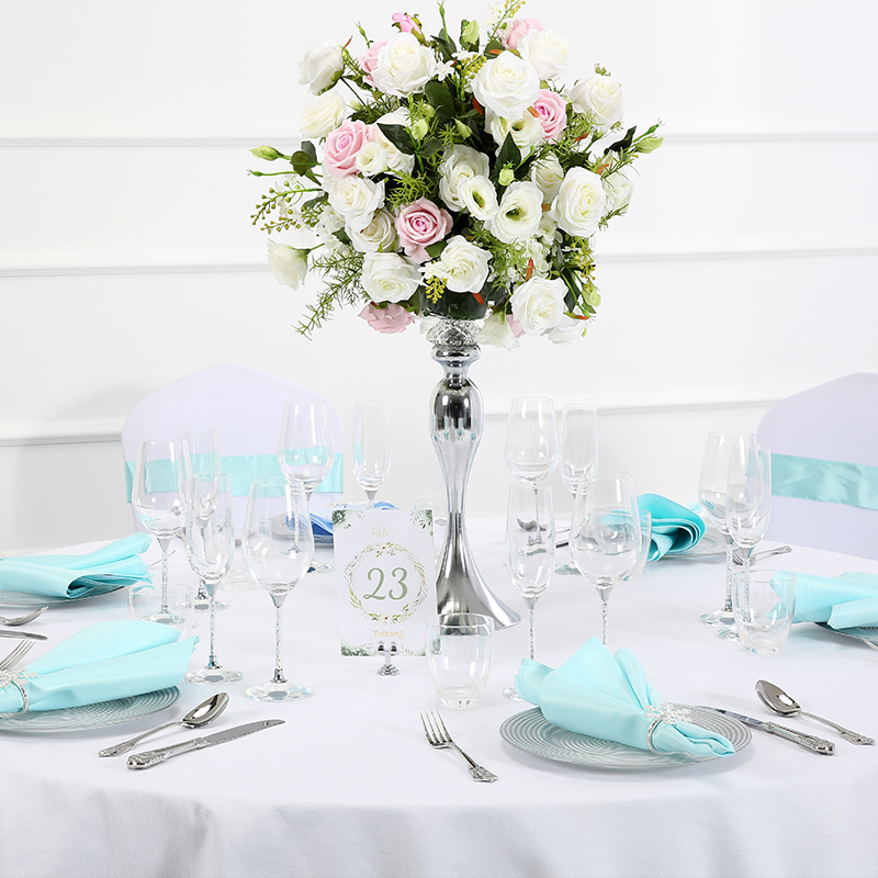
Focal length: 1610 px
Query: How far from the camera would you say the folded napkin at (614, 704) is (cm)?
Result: 162 cm
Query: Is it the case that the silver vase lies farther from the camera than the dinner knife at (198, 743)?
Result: Yes
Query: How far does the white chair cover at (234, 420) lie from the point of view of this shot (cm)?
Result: 304 cm
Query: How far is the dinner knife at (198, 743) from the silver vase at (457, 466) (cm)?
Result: 63 cm
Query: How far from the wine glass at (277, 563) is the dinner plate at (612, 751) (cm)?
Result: 43 cm
